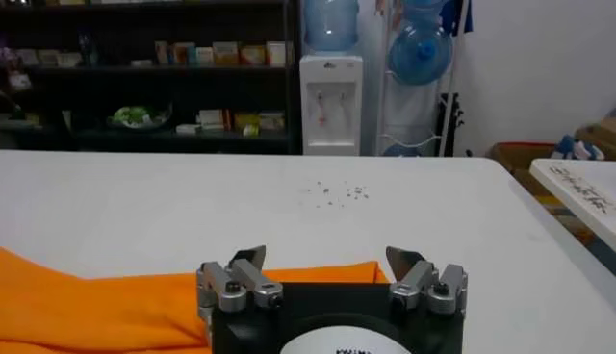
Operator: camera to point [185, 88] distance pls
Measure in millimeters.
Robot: Looks like 1969mm.
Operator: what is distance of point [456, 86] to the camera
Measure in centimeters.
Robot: 180.5cm from the camera.
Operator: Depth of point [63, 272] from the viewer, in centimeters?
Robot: It's 37.6cm away.
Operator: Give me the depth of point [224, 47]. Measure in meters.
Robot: It's roughly 1.751m from the lens.
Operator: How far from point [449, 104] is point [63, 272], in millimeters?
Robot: They're about 1564mm apart.
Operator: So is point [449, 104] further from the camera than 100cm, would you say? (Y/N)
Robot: Y
